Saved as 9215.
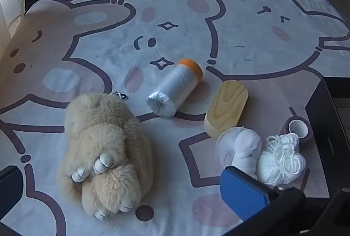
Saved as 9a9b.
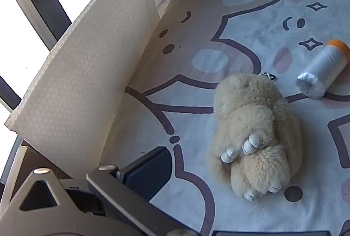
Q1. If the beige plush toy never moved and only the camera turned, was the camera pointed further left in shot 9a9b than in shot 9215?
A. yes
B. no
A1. A. yes

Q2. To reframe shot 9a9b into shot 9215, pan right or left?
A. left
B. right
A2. B. right

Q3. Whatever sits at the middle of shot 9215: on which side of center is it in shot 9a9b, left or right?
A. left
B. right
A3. B. right

